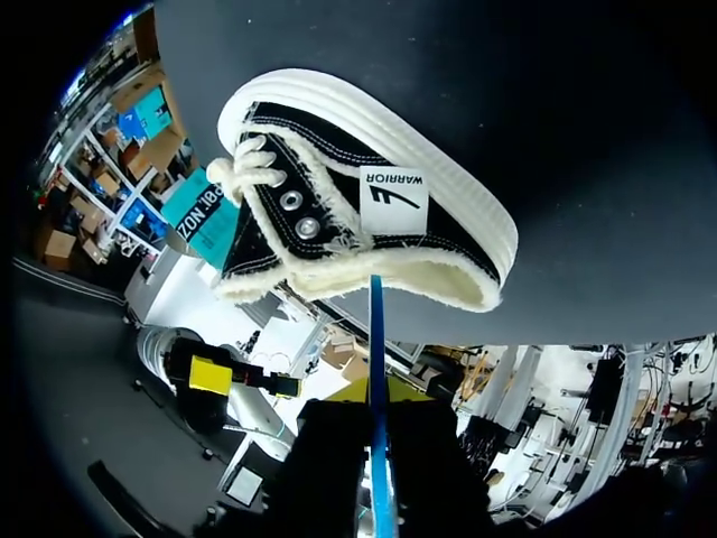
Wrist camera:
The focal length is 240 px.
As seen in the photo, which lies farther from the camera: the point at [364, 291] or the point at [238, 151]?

the point at [364, 291]

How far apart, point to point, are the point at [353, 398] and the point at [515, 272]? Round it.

about 6 inches

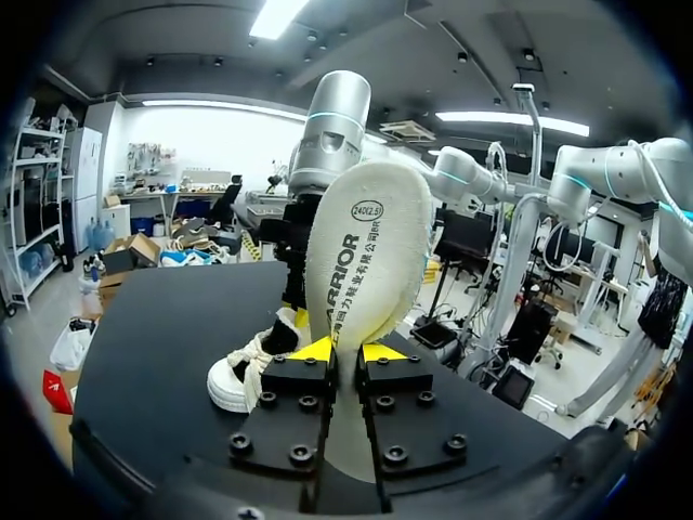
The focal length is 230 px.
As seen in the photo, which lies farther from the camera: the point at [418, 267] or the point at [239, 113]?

the point at [239, 113]

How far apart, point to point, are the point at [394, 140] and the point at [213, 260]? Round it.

about 236 inches

